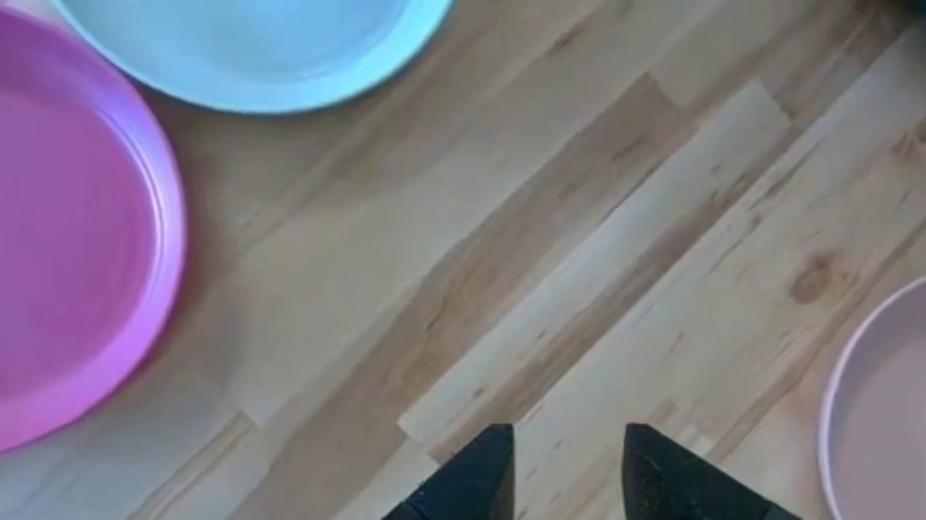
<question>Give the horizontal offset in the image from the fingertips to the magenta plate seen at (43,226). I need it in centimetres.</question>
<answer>Left: 23.0 centimeters.</answer>
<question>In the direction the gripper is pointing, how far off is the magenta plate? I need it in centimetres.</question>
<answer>18.8 centimeters.</answer>
